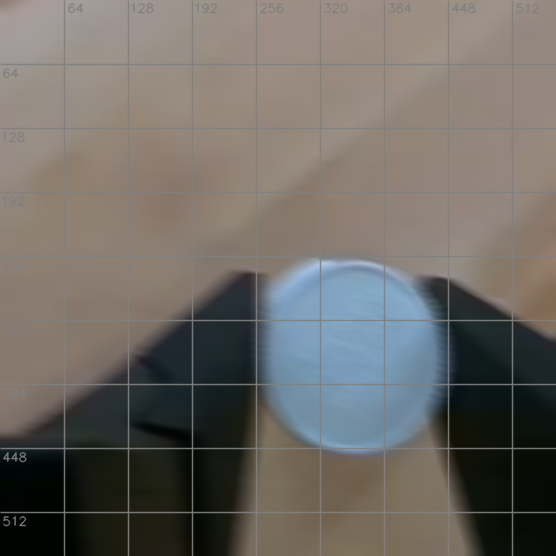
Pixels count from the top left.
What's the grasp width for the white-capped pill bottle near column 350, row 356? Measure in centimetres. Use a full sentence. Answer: For the white-capped pill bottle near column 350, row 356, the width is 2.6 cm.
